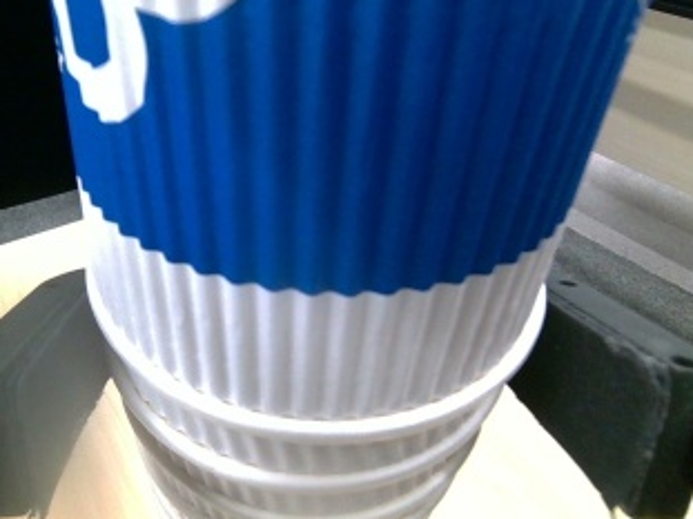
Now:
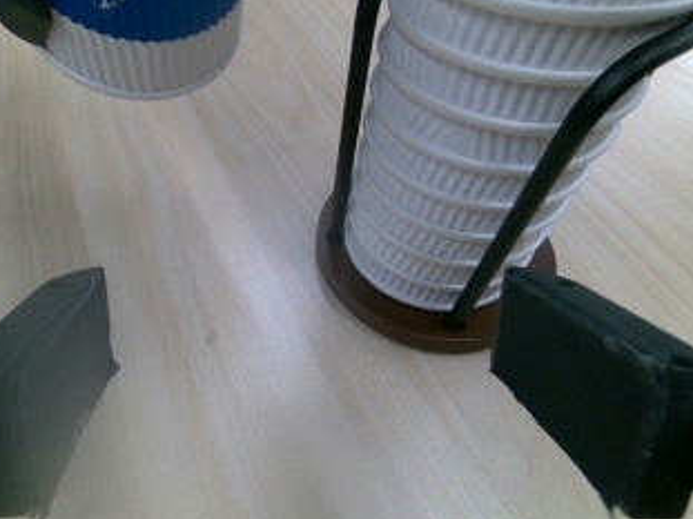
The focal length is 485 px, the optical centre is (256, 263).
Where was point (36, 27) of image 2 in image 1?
moved
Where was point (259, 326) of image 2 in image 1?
out of view
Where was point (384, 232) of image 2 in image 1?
out of view
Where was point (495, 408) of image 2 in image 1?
out of view
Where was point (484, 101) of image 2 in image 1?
out of view
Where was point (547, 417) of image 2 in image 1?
on the gripper
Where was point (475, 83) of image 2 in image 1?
out of view
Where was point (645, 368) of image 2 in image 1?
on the gripper
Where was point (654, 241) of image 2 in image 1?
out of view
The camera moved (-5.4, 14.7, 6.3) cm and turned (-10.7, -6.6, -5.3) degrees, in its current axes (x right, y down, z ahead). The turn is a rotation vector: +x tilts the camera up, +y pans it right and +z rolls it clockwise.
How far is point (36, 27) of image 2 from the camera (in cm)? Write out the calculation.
Match in image 1: it moved, so can't triangulate
Depth by eye ≈ 13.2 cm
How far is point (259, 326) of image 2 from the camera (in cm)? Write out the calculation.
Match in image 1: out of view, so can't triangulate
Depth by eye ≈ 21.1 cm
